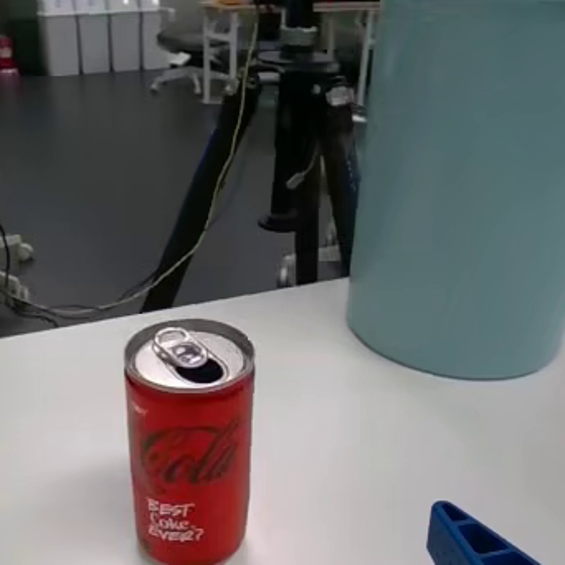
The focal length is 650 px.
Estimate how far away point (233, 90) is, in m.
0.794
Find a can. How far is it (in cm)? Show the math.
Position in the image: (190, 468)
Endpoints: (129, 446), (250, 446)
Apparent span = 250 − 129 = 121 px
Real span ≈ 4.9 cm
Depth = focal length × real span / apparent span = 650 × 4.9 / 121 = 26.3 cm
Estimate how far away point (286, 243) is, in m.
2.727
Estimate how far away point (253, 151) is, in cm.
395.2
